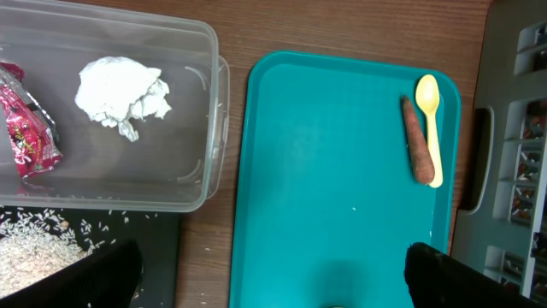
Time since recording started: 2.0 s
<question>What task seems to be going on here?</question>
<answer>It looks like items are being cleared from or sorted between the tray and the containers around it.</answer>
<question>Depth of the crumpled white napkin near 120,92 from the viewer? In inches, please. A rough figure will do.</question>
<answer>Approximately 12 inches.</answer>
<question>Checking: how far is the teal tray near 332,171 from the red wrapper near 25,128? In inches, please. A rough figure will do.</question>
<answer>Approximately 15 inches.</answer>
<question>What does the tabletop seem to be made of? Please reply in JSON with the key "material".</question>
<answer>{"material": "wood"}</answer>
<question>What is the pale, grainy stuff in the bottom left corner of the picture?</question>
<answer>It looks like a pile of uncooked rice grains on a dark surface.</answer>
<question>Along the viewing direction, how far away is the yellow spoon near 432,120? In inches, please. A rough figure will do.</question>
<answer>Approximately 15 inches.</answer>
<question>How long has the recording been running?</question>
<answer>2.0 seconds</answer>
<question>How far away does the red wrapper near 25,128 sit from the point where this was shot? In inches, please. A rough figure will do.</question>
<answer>Approximately 12 inches.</answer>
